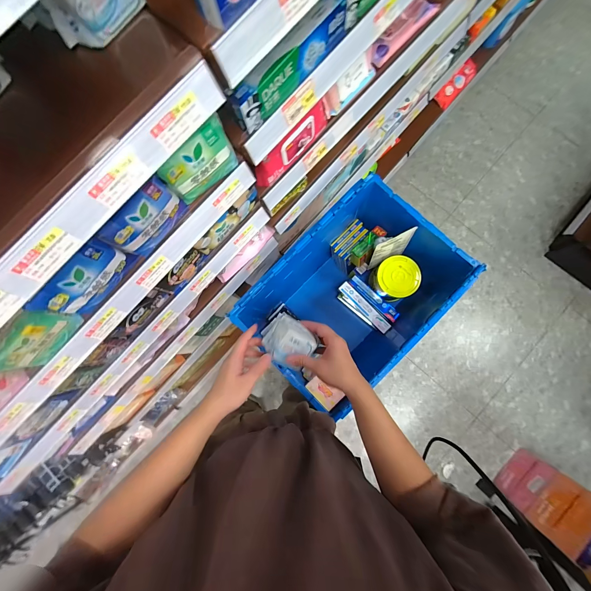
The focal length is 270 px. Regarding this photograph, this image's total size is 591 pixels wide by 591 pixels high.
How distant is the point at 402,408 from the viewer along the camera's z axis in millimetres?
1552

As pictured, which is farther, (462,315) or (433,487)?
(462,315)

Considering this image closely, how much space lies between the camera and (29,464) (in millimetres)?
635

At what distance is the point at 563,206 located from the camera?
1608mm

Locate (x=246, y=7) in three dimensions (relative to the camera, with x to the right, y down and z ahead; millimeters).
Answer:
(-52, -305, 281)

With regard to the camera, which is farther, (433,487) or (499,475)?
(499,475)

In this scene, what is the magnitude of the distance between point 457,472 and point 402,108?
183.7 centimetres

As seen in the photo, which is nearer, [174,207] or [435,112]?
[174,207]

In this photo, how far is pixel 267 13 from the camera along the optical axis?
0.30 metres

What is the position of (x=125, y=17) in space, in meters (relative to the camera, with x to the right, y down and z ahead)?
(-0.185, -0.302, 0.289)

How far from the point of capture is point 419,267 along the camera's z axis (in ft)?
2.99

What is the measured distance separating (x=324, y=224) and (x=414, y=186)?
4.068ft

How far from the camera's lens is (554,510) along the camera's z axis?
1.17 meters

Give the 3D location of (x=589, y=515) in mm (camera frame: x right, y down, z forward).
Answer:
(1179, 883, 1065)

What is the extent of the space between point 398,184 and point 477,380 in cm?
129.4

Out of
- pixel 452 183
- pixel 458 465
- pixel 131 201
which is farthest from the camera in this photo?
pixel 452 183

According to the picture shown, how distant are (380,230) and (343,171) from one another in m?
0.28

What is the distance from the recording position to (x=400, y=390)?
5.111 ft

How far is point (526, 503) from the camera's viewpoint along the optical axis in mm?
1282

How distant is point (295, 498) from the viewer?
332 mm

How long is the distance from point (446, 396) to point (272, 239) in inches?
56.24

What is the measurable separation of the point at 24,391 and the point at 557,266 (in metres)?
2.36

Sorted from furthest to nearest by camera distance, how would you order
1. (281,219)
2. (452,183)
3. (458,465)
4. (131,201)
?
(452,183), (458,465), (281,219), (131,201)
